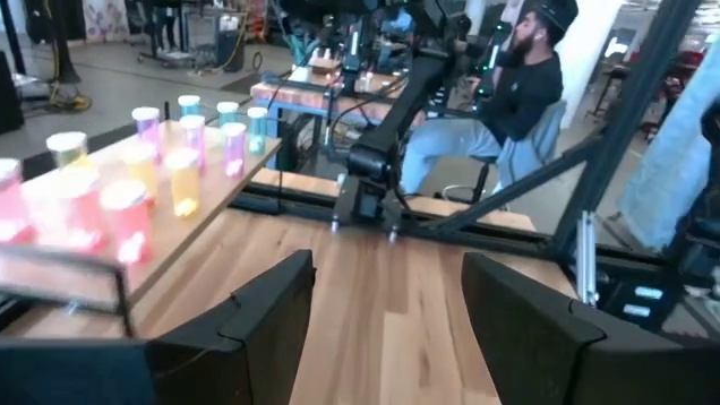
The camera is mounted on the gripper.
> Pick the nearer of the point at (x=85, y=91) and the person seen at (x=512, y=95). Tell me briefly.
The person seen at (x=512, y=95) is closer.
> Which is nearest the camera out of the point at (x=120, y=37) and the point at (x=701, y=162)? Tell me briefly.
The point at (x=701, y=162) is closer to the camera.
> How far is it from the point at (x=701, y=162) over to the person seen at (x=512, y=95)? Tell me briefly.
About 1.42 m.
> Depth to the point at (x=585, y=257), please. Tell me briefly.
Estimated at 0.60 m.
> Could you estimate how far the point at (x=685, y=246) is from the camera? Tell me briefly.
The depth is 0.66 m.
> which one is more distant the point at (x=696, y=274) or the point at (x=412, y=174)
Tell me briefly.
The more distant is the point at (x=412, y=174).
